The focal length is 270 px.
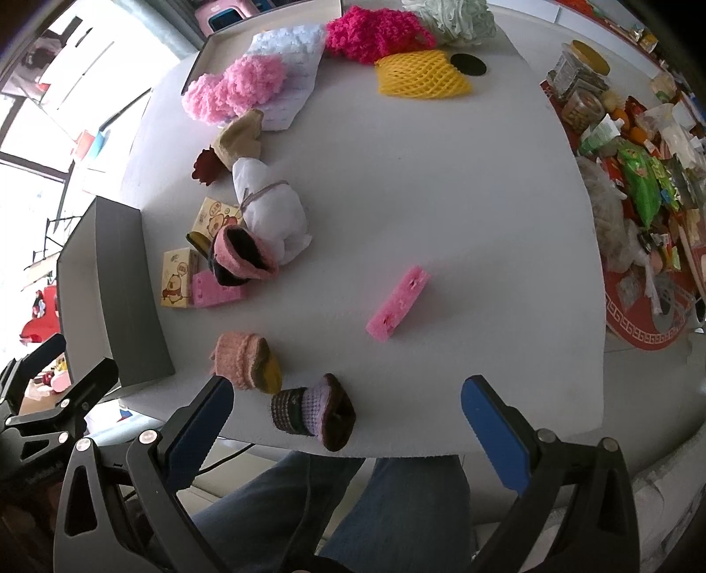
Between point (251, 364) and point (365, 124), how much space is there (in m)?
0.288

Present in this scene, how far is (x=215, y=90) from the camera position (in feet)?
0.801

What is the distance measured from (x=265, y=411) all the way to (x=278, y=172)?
0.276 m

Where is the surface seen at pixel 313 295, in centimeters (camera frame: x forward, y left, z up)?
(27.3, 3.3, 0.5)

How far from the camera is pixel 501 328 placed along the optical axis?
235 mm

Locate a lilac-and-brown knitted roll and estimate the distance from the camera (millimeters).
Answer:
(316, 412), 225 millimeters

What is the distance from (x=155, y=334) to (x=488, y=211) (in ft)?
1.412

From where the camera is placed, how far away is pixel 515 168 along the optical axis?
23.2 cm

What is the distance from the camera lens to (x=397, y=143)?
0.259 metres

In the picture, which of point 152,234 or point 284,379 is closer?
point 284,379

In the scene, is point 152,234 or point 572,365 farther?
point 152,234

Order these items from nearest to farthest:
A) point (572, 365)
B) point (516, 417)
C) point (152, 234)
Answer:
point (516, 417) < point (572, 365) < point (152, 234)

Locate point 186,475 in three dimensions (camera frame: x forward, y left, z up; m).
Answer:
(0.063, 0.052, -0.057)

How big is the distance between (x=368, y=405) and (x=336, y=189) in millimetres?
226

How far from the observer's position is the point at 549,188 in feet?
0.733

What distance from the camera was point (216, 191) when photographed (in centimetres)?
30.3

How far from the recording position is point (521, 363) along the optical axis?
22.9 cm

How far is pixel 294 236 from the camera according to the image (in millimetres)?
254
